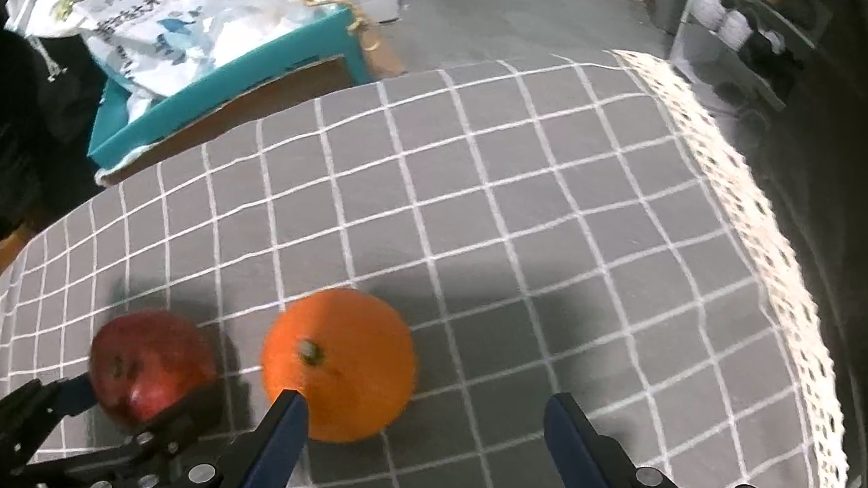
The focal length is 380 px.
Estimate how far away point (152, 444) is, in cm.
10.8
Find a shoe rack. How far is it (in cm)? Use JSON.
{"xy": [698, 59], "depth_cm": 66.9}
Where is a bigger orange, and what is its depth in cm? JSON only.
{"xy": [339, 345], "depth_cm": 13.3}
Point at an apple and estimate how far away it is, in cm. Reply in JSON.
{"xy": [149, 359], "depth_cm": 13.1}
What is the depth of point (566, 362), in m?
0.167
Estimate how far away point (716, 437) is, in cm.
13.6
